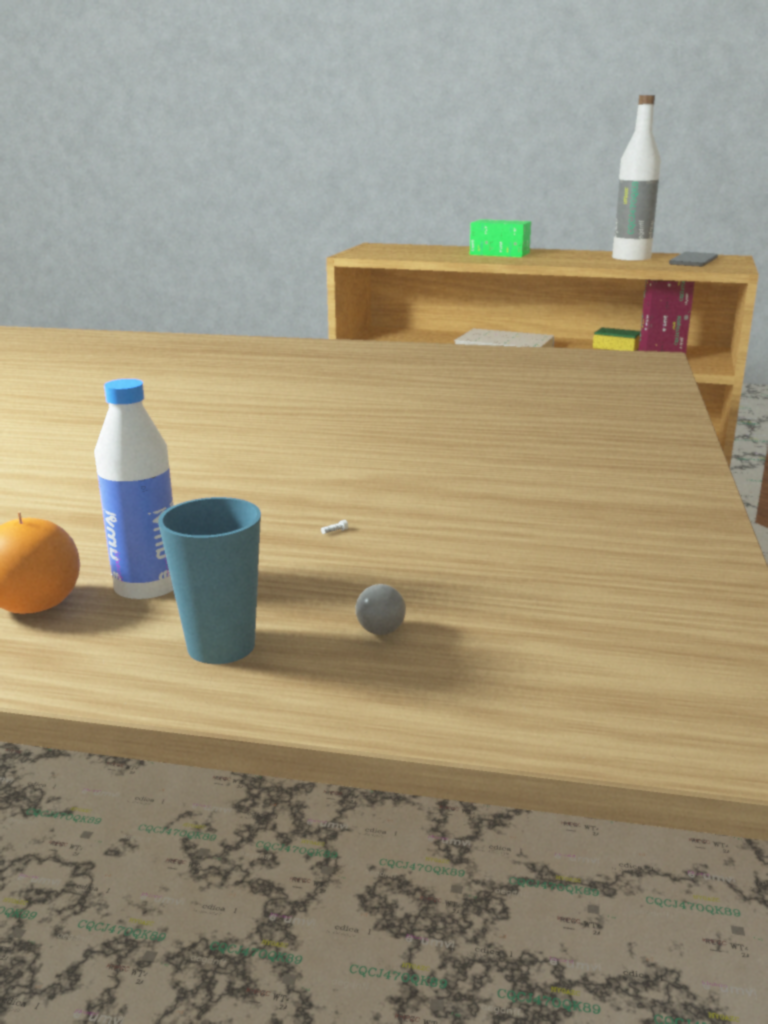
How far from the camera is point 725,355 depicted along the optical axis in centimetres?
192.2

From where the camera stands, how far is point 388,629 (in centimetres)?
72.3

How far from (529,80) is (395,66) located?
55.5cm

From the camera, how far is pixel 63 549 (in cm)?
75.6

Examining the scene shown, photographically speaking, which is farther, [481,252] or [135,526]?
[481,252]

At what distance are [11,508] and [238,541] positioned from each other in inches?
16.96

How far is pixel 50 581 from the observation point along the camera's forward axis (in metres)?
0.745

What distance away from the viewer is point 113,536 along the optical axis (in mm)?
779

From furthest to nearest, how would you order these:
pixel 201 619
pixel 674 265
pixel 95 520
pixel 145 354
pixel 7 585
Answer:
pixel 674 265, pixel 145 354, pixel 95 520, pixel 7 585, pixel 201 619

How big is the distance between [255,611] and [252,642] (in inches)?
1.00

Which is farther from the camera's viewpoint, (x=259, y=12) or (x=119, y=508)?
(x=259, y=12)

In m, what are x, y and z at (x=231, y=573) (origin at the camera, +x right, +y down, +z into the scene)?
(-0.109, 0.044, 0.668)

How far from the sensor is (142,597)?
0.796 m

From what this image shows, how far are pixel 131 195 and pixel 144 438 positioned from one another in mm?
4020

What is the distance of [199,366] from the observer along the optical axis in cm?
151.9

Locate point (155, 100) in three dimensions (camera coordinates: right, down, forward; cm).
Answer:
(-101.9, -183.5, 417.3)

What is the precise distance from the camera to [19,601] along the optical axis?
74.2 centimetres
